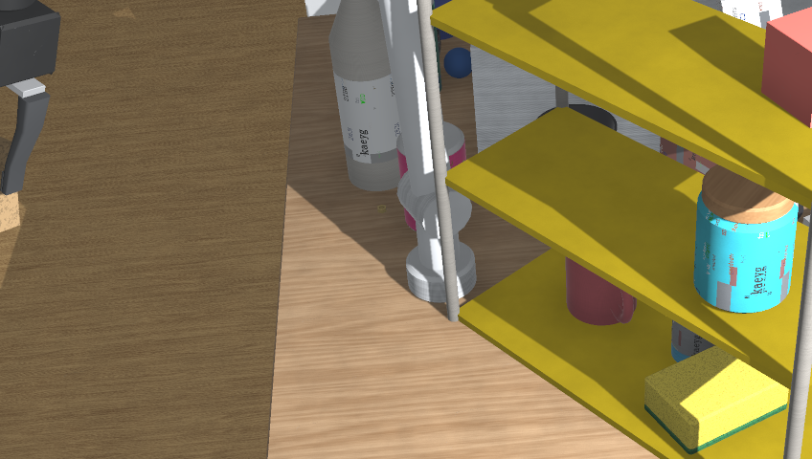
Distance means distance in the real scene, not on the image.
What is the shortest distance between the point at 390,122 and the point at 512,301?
10.64 inches

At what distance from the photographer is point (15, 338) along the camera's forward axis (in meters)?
2.660

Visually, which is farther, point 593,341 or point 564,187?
point 593,341

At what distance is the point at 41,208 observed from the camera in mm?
3002

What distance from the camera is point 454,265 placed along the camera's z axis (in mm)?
1343

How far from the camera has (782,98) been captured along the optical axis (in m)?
1.005

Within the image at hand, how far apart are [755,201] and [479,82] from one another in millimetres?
531

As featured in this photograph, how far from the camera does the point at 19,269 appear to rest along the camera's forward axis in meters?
2.836

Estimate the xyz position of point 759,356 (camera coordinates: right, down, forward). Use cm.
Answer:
(27.4, 9.8, 104.9)

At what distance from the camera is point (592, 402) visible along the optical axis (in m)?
1.266

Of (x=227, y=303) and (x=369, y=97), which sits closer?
(x=369, y=97)

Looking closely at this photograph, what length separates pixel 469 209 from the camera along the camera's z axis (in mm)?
1356

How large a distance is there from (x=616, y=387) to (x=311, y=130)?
23.22 inches

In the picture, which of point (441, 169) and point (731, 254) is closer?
point (731, 254)

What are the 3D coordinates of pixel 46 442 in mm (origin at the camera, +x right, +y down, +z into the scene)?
(-644, 382, 2424)

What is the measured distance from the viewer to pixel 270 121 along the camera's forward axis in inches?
125.89

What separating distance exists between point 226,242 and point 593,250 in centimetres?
175.6
